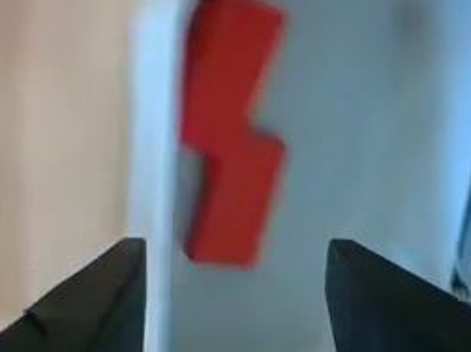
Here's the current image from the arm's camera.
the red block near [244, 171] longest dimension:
6.1 cm
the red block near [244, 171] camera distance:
26.0 cm
